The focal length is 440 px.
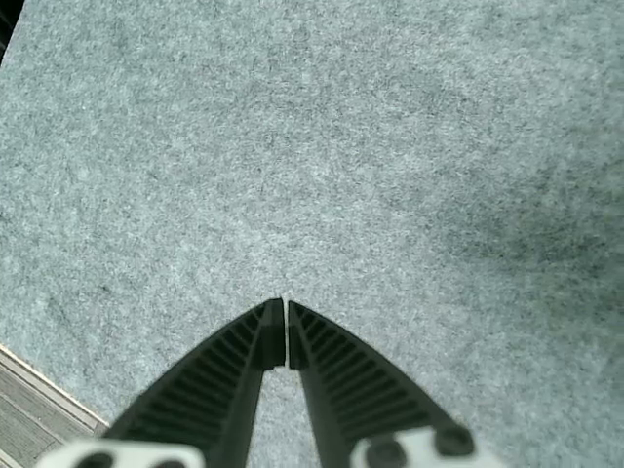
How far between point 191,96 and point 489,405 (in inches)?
8.09

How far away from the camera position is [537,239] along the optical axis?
0.634ft

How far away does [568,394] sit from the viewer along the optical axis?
0.19 meters

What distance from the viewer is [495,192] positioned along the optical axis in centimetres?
19.5

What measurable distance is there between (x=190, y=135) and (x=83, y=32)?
8.7 cm

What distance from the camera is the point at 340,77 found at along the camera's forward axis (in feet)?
0.69

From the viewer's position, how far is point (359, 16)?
0.678 ft

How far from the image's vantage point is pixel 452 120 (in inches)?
7.79

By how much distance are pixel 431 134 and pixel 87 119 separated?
0.18m

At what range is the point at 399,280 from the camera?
207mm

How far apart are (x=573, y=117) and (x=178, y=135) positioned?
0.18 m

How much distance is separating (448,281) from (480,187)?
0.04 meters

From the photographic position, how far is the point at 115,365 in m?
0.24

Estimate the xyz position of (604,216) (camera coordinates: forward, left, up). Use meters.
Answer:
(0.188, -0.127, 0.005)

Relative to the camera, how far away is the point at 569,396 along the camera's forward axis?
0.633 feet

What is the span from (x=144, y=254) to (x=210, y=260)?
0.04 meters

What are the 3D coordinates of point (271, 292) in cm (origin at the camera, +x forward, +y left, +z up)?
(22.3, 1.6, -3.2)

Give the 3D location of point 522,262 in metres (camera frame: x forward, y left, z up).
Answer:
(0.195, -0.095, -0.015)
